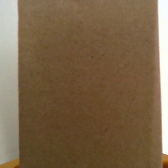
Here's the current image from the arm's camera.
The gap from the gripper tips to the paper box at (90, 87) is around 6.0 centimetres.
